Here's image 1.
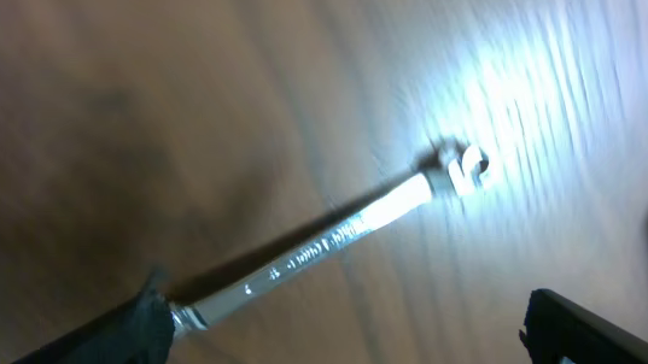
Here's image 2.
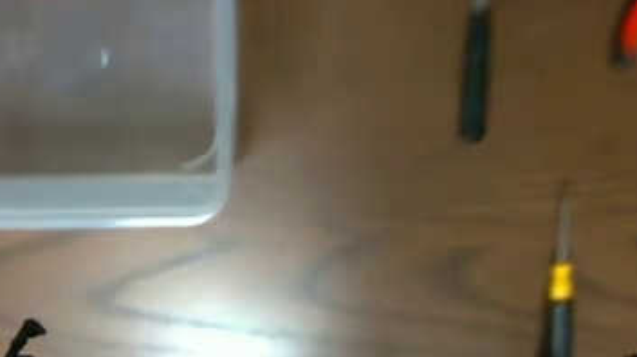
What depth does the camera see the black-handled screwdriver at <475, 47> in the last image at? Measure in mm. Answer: 366 mm
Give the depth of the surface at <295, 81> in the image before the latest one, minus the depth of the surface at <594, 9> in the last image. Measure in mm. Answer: -215 mm
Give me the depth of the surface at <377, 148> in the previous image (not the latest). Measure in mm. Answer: 165 mm
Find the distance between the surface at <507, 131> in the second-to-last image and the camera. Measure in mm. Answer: 174 mm
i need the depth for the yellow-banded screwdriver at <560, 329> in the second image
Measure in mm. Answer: 377 mm
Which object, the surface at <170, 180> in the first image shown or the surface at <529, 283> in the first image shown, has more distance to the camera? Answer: The surface at <529, 283> in the first image shown
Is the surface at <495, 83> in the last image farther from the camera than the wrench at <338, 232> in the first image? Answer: Yes
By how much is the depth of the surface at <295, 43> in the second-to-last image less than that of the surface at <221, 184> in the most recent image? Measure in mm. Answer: 237 mm
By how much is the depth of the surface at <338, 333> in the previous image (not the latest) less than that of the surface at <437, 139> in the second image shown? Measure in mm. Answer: 197 mm
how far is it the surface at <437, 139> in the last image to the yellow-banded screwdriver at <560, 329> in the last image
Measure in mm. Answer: 147 mm
